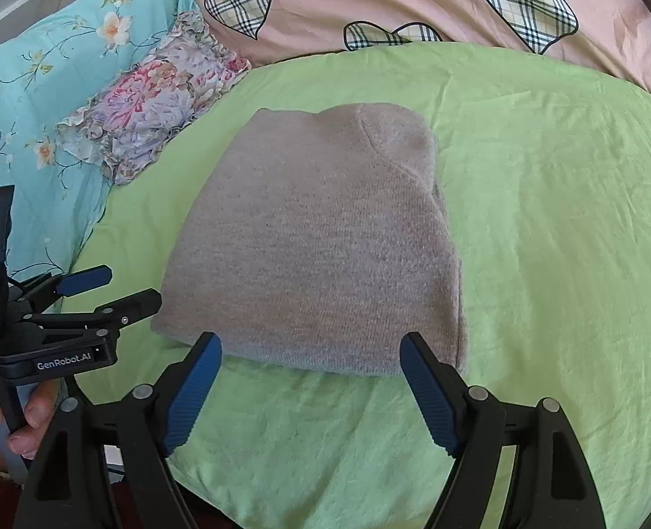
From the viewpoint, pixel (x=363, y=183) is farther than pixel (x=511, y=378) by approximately 5.5 cm.
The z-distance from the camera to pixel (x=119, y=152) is 49.1 cm.
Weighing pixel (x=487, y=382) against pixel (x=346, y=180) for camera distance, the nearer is pixel (x=487, y=382).
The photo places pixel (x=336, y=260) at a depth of 18.9 cm.
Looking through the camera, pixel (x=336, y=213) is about 20.2 cm away.
